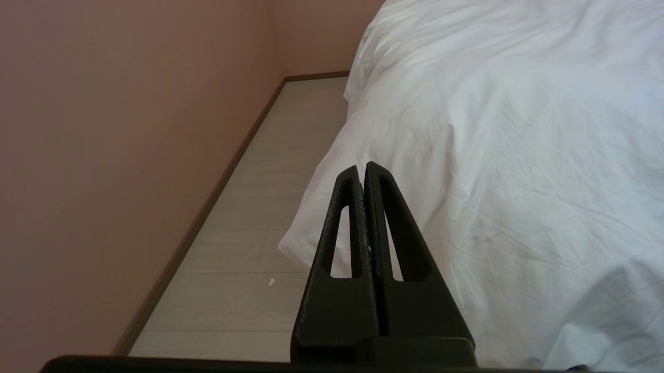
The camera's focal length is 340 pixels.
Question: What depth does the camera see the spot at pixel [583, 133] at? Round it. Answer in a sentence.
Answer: It's roughly 39 cm from the lens.

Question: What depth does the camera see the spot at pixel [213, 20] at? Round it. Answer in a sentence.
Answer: It's roughly 155 cm from the lens.

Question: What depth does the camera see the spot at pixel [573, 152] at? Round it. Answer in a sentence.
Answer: It's roughly 39 cm from the lens.

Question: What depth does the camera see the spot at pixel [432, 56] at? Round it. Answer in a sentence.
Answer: It's roughly 57 cm from the lens.

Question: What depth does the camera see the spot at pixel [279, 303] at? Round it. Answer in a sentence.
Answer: It's roughly 94 cm from the lens.

